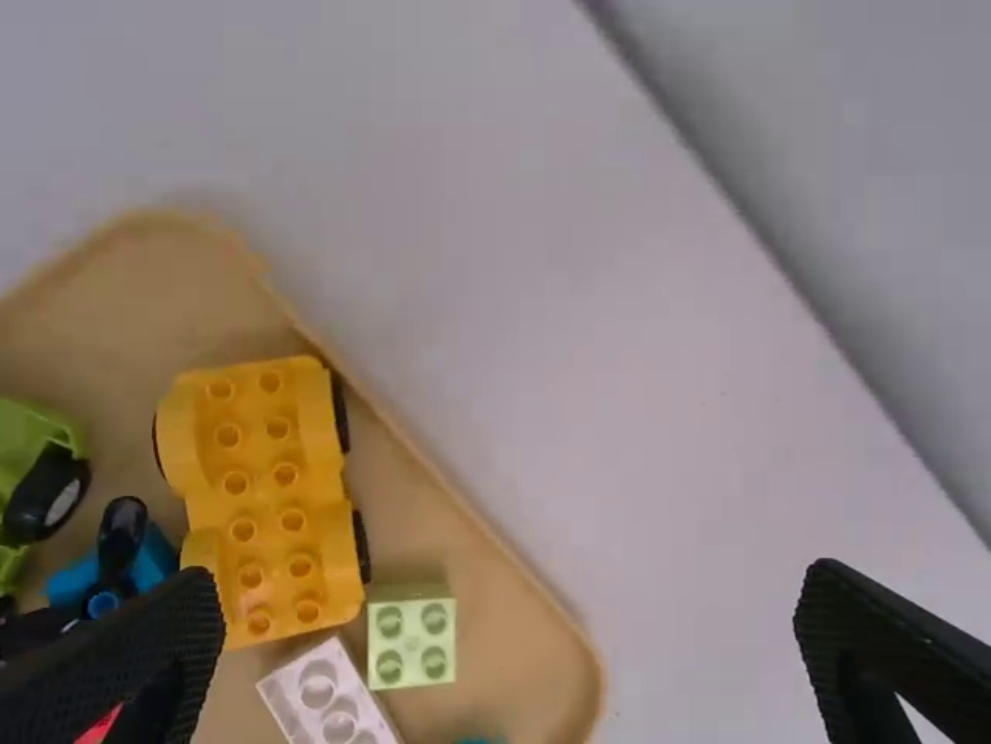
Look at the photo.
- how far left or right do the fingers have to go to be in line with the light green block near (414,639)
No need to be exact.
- The lateral move that lines the hand up with the light green block near (414,639) is 4 cm left.
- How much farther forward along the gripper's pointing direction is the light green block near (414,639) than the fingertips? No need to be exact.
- Counting only the direction the gripper points, the light green block near (414,639) is ahead of the jaw tips by 9 cm.
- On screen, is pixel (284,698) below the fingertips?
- Yes.
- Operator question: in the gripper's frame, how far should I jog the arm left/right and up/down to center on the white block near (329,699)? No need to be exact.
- The sideways and vertical offset from the gripper's axis to the white block near (329,699) is 7 cm left and 13 cm down.
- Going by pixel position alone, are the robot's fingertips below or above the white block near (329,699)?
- The robot's fingertips appear above the white block near (329,699) in the shot.
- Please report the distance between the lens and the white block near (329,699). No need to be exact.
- Measured from the camera, the white block near (329,699) is 22 cm away.
